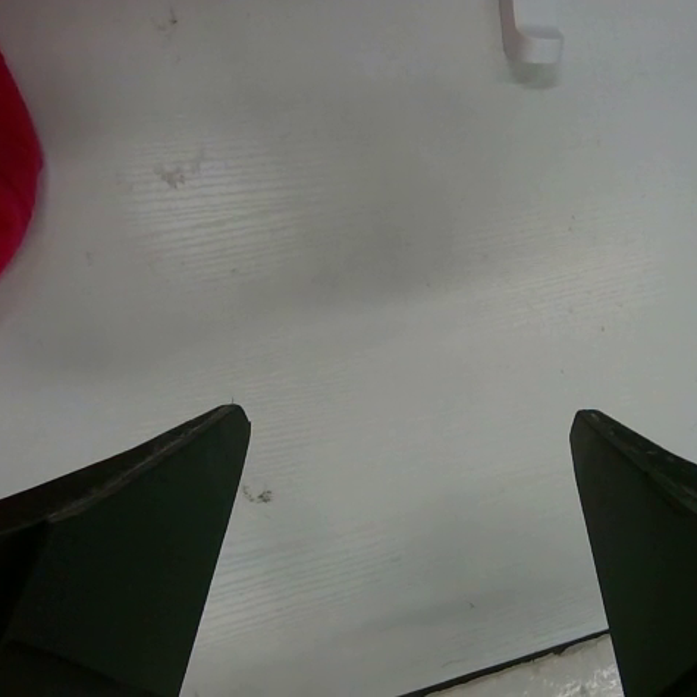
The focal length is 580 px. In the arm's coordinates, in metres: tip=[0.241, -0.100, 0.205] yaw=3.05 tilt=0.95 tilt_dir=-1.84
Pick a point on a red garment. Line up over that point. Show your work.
Red garment: at (0, 143)
Going straight down, the gripper lands at: (343, 395)
Gap right in the image ≈ -0.172 m
Gap up in the image ≈ 0.127 m
Image right, in the arm's axes = (cos(yaw), sin(yaw)) = (cos(3.05), sin(3.05)) = (-0.996, 0.091)
Image up, in the arm's axes = (-sin(yaw), cos(yaw)) = (-0.091, -0.996)
Move = gap right × image right + gap up × image up = -0.172 × (-0.996, 0.091) + 0.127 × (-0.091, -0.996) = (0.160, -0.142) m
New position = tip + move = (0.241, -0.100) + (0.160, -0.142) = (0.401, -0.242) m
Distance to move = √(0.160² + (-0.142)²) = 0.214 m
Lined up to begin with (within 0.02 m)? 0.214 ≥ 0.02, so no
